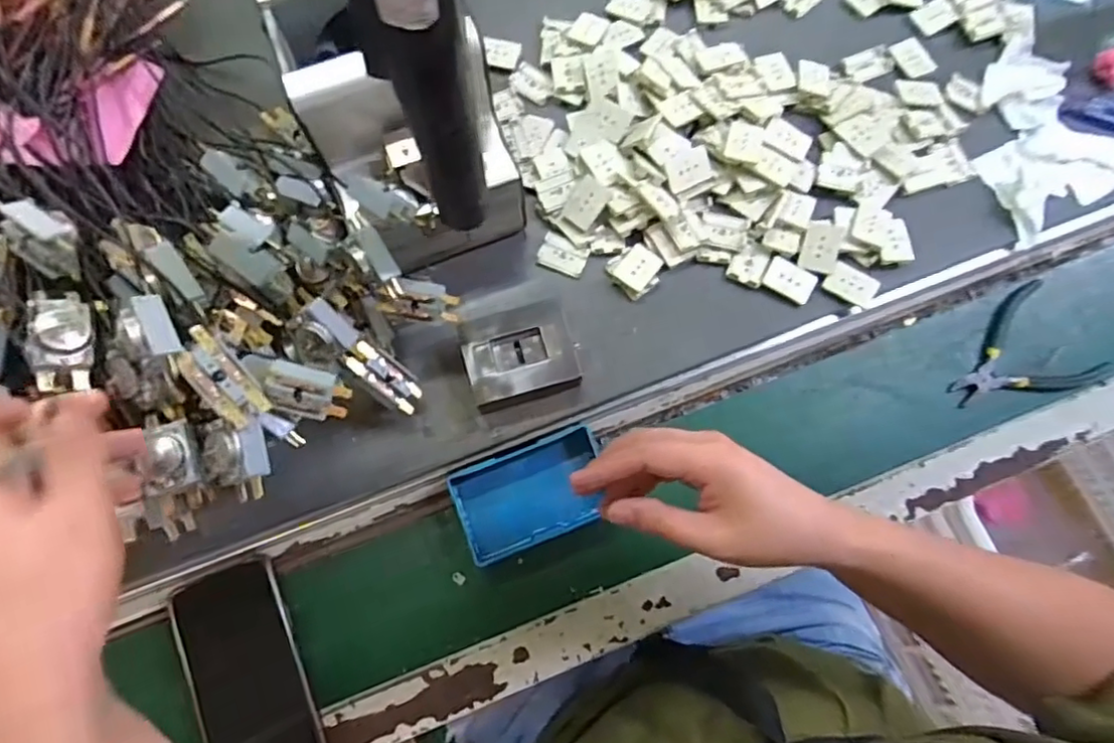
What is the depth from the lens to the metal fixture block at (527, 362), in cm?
47.0
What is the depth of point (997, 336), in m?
0.507
